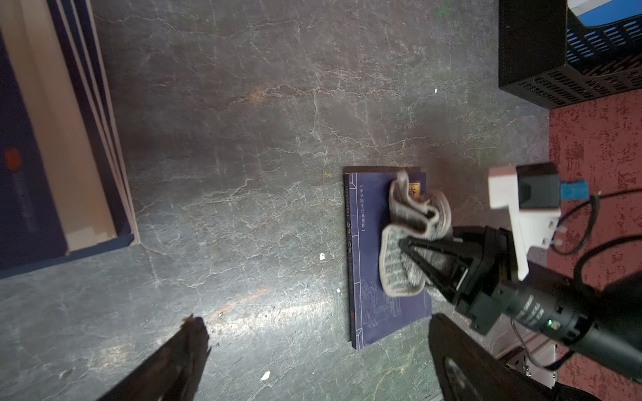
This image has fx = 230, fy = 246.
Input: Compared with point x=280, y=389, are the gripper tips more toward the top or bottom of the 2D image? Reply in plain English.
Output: The gripper tips are nearer the top of the 2D image than point x=280, y=389.
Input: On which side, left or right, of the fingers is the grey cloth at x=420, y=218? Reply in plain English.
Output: With the gripper as reference, the grey cloth at x=420, y=218 sits to the right.
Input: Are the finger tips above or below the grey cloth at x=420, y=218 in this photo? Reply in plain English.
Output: In the photo, the finger tips are below the grey cloth at x=420, y=218.
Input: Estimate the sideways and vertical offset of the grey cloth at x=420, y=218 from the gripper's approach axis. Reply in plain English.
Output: The sideways and vertical offset from the gripper's axis to the grey cloth at x=420, y=218 is 10.8 centimeters right and 3.7 centimeters down.
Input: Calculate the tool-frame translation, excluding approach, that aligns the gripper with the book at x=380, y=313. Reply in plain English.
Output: The sideways and vertical offset from the gripper's axis to the book at x=380, y=313 is 7.4 centimeters right and 14.8 centimeters down.
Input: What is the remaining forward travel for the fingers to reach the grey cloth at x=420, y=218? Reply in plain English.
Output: Ignoring sideways offset, the grey cloth at x=420, y=218 is ahead of the fingertips along the gripper's pointing direction by 14.3 centimeters.
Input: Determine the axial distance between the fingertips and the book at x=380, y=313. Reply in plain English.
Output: For the fingertips to be even with the book at x=380, y=313, the arm must advance 12.0 centimeters.
